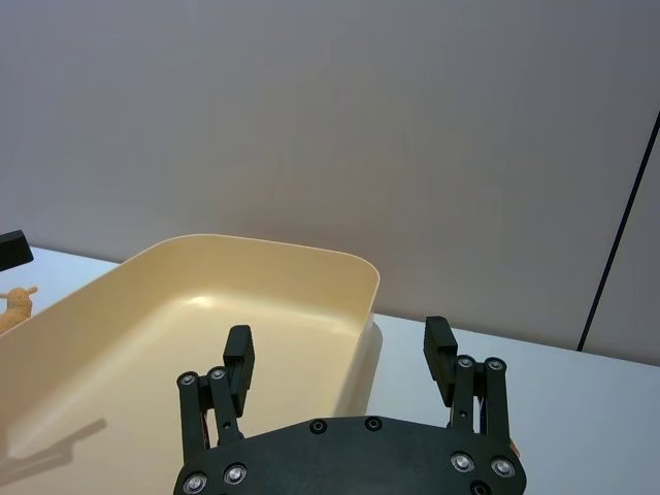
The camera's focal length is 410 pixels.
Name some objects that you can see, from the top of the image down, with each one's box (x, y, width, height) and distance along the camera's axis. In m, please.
- beige plastic bin: [0, 235, 382, 260]; 0.341 m
- orange toy animal: [0, 287, 37, 47]; 0.379 m

